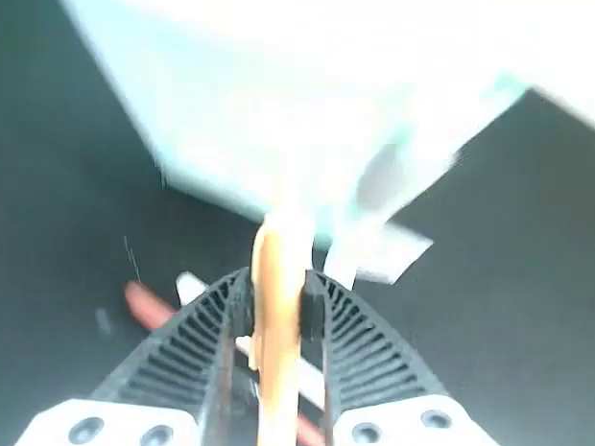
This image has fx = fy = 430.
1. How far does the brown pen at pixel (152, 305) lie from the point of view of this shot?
Its depth is about 251mm.
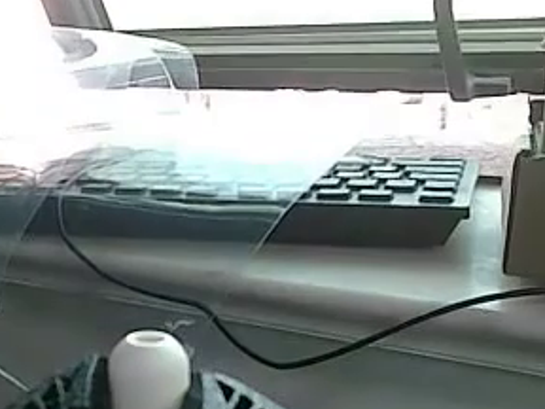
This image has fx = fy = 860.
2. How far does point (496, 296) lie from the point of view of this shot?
Its depth is about 377mm.
